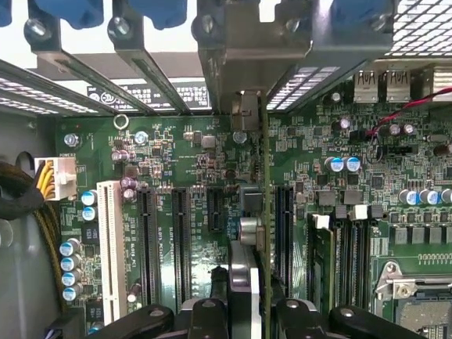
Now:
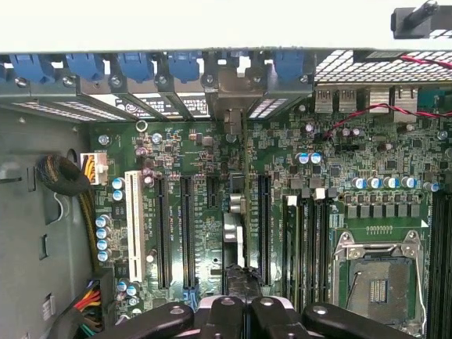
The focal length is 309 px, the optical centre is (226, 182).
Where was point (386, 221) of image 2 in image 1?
[445, 247]
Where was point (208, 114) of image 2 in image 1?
[209, 106]
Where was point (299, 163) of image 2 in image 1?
[330, 170]
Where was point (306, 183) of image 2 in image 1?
[340, 197]
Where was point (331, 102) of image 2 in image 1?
[377, 88]
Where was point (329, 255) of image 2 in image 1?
[369, 292]
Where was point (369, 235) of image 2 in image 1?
[422, 265]
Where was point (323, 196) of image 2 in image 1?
[364, 216]
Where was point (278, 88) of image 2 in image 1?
[331, 42]
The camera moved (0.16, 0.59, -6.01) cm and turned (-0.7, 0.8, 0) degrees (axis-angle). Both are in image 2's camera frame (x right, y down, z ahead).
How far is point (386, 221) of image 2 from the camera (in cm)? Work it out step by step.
In image 1: (445, 247)
Lens distortion: small
Corrected for the turn = (445, 247) rotated by (0.7, -0.8, 0) degrees = (438, 242)
Shift in x = 438 − 386 = 52 px
Pixels from centre = 438 − 226 = 212 px
Depth = (focal length × move right − pixels from centre × move ahead) / shift = (309 × 0.16 − 212 × (-6.01)) / 52 = (49.44 − (-1274.12)) / 52 = 1323.56 / 52 = 25.5 cm
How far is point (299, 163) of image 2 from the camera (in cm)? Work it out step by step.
In image 1: (330, 170)
Lens distortion: small
Corrected for the turn = (330, 170) rotated by (0.7, -0.8, 0) degrees = (325, 166)
Shift in x = 325 − 299 = 26 px
Pixels from centre = 325 − 226 = 99 px
Depth = (focal length × move right − pixels from centre × move ahead) / shift = (309 × 0.16 − 99 × (-6.01)) / 26 = (49.44 − (-594.99)) / 26 = 644.43 / 26 = 24.8 cm
